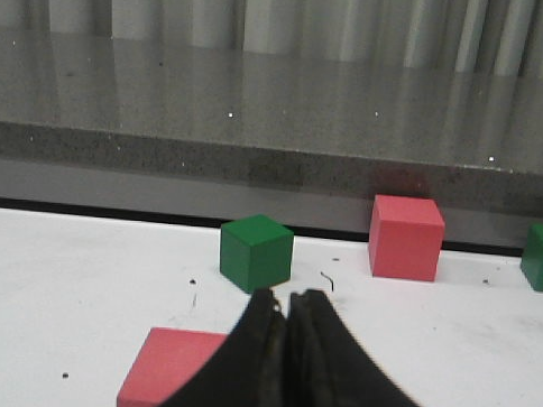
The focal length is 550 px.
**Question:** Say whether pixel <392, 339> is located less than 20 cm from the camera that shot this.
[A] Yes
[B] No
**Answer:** B

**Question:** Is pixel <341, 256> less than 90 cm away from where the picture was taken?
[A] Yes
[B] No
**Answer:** A

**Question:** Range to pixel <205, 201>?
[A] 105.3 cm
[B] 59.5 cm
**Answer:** B

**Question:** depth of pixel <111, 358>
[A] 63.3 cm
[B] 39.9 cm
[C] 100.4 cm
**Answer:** B

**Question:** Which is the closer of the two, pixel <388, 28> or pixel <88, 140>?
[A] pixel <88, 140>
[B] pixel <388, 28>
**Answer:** A

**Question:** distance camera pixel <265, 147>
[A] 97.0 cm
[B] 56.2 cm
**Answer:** B

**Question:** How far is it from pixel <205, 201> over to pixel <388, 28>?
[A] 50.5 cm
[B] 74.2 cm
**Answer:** B

